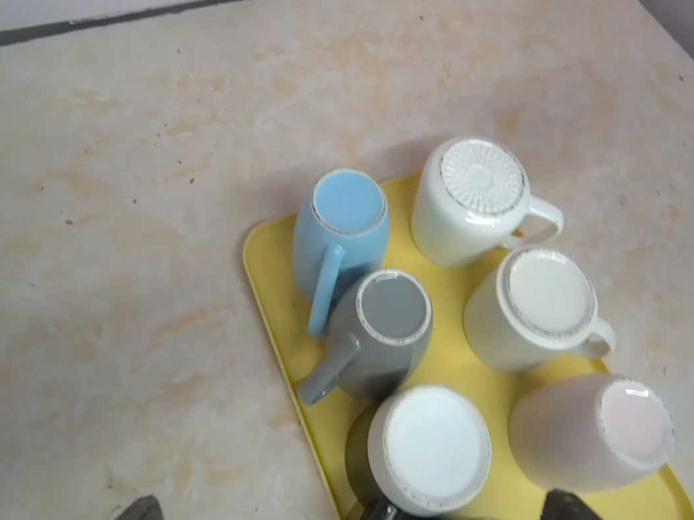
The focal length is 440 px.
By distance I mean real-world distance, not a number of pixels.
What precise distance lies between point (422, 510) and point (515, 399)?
0.549 feet

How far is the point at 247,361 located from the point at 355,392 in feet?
0.316

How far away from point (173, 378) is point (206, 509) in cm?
9.9

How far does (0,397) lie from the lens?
0.343m

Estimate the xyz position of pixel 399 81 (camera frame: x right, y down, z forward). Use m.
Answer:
(0.064, -0.201, 0.538)

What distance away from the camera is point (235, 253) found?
0.418 meters

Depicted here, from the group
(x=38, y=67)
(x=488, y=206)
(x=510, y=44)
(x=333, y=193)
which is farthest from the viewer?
(x=510, y=44)

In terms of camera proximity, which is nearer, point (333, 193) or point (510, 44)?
point (333, 193)

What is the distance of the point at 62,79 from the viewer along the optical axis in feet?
1.578

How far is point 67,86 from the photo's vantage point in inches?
18.83

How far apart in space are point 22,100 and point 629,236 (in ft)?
2.152

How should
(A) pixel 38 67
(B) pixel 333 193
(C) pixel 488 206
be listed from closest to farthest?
(B) pixel 333 193 < (C) pixel 488 206 < (A) pixel 38 67

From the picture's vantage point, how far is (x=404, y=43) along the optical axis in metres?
0.567

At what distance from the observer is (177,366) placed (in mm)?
369

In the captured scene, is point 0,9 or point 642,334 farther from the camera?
point 0,9

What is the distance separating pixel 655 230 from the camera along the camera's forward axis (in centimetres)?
48.8

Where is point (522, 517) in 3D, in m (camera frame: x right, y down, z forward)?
(0.141, 0.194, 0.350)

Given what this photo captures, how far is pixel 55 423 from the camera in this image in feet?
1.116

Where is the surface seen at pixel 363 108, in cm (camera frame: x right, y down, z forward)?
(1.9, -16.2, 51.3)

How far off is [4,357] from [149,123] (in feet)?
0.806

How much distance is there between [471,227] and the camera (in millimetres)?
363

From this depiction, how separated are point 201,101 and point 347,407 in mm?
342
